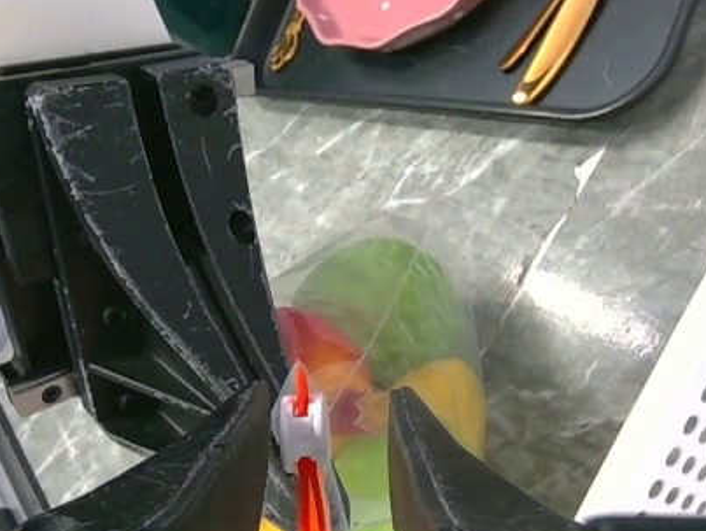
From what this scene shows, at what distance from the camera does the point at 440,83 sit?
0.42 metres

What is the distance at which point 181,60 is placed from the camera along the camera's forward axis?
0.581 feet

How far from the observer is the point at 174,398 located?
177mm

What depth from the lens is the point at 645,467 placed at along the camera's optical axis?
20.6 cm

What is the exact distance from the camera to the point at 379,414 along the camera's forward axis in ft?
0.78

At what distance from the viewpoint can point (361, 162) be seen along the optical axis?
448mm

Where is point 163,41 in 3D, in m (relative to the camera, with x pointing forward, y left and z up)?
(0.183, 0.049, 0.058)

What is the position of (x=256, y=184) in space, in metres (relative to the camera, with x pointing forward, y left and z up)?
(0.513, 0.071, 0.059)

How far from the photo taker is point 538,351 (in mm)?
328

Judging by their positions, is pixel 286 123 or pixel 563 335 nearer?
pixel 563 335

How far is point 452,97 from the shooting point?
1.356 feet

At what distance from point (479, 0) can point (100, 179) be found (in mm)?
317

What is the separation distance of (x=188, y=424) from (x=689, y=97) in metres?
0.27

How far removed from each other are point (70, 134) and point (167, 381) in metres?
0.07

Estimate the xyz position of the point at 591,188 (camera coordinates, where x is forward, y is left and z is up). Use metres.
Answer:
(0.338, -0.116, 0.037)

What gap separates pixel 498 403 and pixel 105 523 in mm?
280

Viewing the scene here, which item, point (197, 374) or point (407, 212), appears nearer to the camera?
point (197, 374)

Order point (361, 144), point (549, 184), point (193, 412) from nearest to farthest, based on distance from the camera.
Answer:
point (193, 412) → point (549, 184) → point (361, 144)

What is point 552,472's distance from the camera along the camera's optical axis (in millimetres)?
305

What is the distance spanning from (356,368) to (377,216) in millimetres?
188

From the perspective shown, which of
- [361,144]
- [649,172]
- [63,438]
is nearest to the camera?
[649,172]

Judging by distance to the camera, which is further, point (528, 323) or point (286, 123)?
point (286, 123)

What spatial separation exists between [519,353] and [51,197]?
0.777ft
